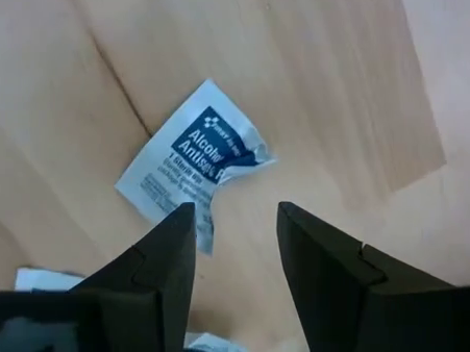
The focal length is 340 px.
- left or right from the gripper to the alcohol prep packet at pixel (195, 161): Left
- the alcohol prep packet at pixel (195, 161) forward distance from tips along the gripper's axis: 1.3 centimetres
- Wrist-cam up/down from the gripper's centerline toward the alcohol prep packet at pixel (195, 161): Up
